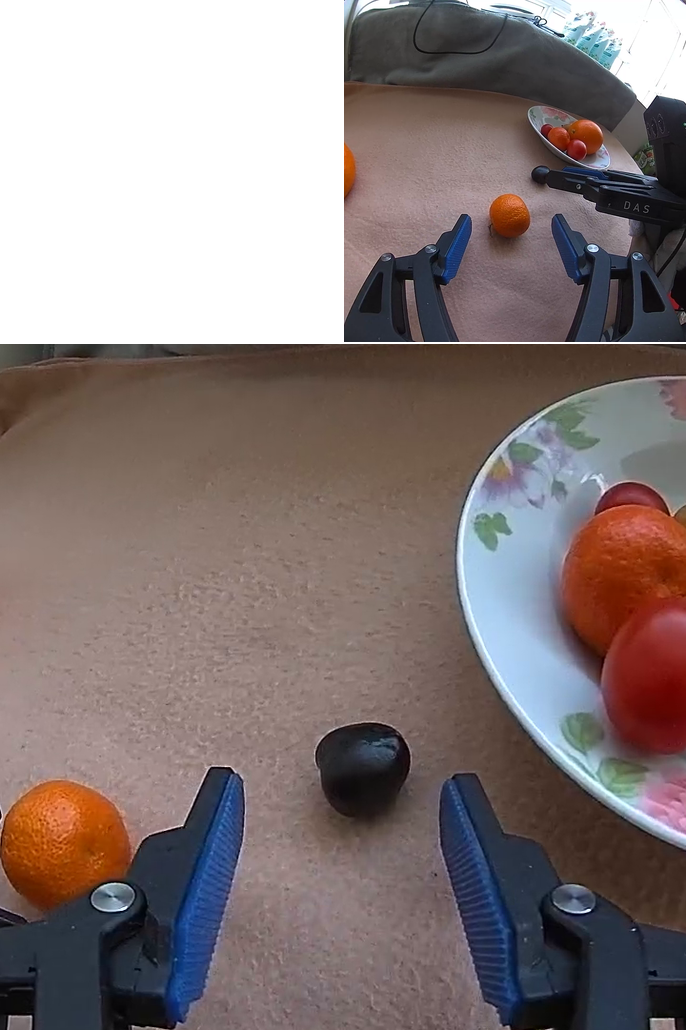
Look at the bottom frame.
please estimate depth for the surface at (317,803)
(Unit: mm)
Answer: 154 millimeters
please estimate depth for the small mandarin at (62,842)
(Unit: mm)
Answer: 132 millimeters
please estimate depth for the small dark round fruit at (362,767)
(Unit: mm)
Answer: 140 millimeters
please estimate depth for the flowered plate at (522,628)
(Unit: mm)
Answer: 139 millimeters
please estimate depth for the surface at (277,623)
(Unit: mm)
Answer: 196 millimeters
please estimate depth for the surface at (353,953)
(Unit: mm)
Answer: 127 millimeters
